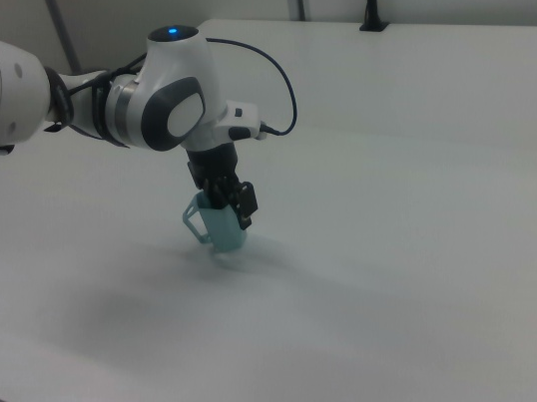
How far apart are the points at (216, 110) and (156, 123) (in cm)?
12.5
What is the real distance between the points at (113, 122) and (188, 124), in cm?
9.5
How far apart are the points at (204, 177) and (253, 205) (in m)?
0.093
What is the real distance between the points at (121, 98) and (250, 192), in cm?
26.0
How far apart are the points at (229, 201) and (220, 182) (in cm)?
3.4
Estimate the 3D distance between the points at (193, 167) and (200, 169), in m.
0.015
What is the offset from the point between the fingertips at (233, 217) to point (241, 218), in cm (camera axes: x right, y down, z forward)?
1.7, -0.2, -4.5
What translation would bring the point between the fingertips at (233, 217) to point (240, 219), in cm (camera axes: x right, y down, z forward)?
1.5, -0.1, -4.6
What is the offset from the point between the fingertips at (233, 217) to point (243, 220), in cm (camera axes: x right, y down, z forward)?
2.0, 0.1, -4.4
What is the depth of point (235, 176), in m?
0.947
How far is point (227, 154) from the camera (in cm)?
92.2
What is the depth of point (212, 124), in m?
0.869
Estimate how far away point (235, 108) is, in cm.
90.8
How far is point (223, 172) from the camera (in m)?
0.929
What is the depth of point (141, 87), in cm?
77.3
